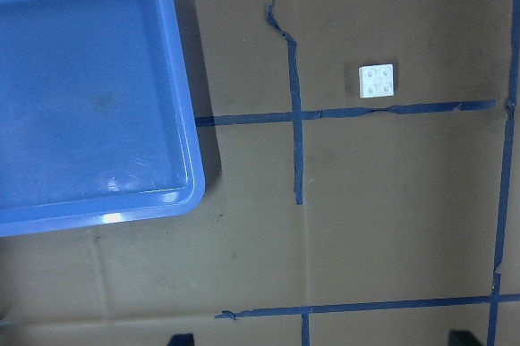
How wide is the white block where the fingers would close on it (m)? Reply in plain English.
The white block: about 0.035 meters.
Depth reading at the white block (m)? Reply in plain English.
The camera is 0.432 meters from the white block.
